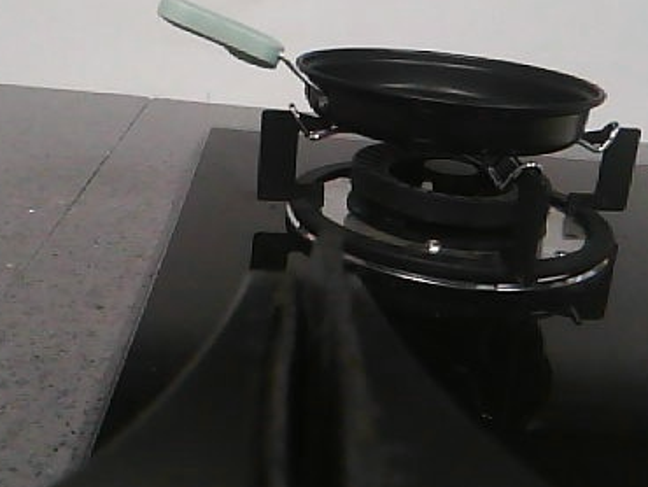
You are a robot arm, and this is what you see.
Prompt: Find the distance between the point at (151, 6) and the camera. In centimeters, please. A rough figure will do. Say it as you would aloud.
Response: sixty-nine centimetres

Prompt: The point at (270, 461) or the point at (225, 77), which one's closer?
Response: the point at (270, 461)

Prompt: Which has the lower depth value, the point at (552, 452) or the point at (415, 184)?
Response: the point at (552, 452)

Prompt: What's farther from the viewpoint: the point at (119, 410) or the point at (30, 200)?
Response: the point at (30, 200)

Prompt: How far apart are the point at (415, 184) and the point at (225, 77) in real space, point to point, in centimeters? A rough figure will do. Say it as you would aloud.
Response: thirty-three centimetres

